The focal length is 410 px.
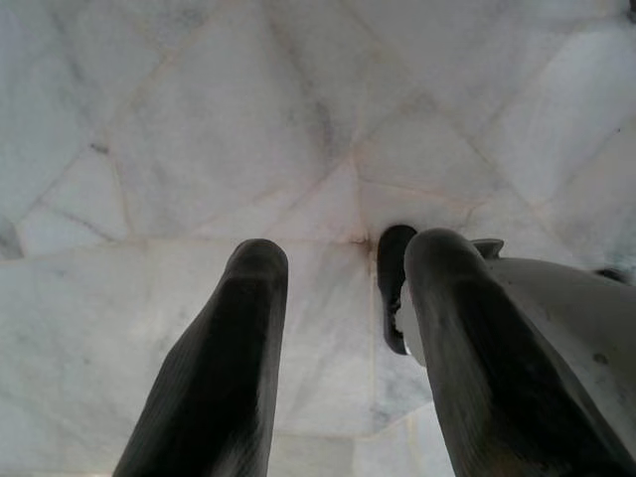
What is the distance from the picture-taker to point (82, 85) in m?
0.642

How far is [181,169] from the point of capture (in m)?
0.644

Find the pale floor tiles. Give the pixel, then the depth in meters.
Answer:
(198, 128), 0.636 meters

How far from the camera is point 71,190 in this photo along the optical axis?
2.170ft

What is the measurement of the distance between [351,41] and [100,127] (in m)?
0.419

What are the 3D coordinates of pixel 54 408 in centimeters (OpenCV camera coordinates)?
(-46.9, 30.0, 70.5)

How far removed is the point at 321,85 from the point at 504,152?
0.295 m

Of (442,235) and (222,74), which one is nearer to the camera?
(442,235)

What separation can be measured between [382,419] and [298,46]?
60.4cm

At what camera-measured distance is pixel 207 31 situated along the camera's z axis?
0.620m

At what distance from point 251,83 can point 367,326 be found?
420 millimetres

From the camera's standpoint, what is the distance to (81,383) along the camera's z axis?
0.696 m

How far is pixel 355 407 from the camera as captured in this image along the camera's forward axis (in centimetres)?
65.8

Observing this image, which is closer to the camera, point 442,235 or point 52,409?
point 442,235

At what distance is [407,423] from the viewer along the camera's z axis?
65.5 cm

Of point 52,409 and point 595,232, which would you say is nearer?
point 595,232

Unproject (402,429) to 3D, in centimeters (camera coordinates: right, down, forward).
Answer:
(13.2, 31.2, 65.6)

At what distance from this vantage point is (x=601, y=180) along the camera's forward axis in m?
0.605
